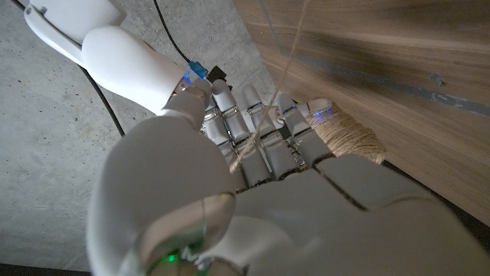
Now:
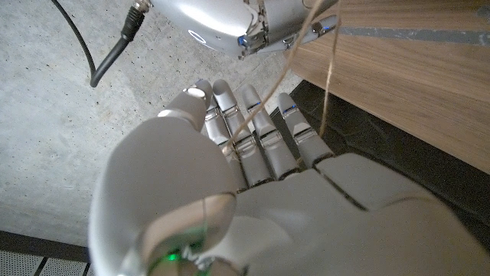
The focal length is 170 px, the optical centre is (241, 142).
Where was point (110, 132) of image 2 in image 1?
[90, 148]
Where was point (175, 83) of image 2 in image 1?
hidden
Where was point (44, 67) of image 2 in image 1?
[15, 83]
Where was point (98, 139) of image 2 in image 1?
[76, 156]
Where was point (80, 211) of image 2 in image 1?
[54, 231]
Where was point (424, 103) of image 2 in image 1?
[392, 135]
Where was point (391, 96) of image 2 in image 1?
[365, 124]
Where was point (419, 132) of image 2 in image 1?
[389, 157]
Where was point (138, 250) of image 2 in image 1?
on the gripper
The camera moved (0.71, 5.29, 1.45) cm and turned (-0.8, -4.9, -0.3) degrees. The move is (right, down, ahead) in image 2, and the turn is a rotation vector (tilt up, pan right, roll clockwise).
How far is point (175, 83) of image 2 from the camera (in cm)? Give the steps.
Same point in image 1: hidden, so can't triangulate
Estimated depth ≈ 72.9 cm
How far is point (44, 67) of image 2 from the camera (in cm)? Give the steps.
Same point in image 1: (15, 83)
Lens distortion: small, but non-square pixels can throw off triangulation
Estimated depth ≈ 58.4 cm
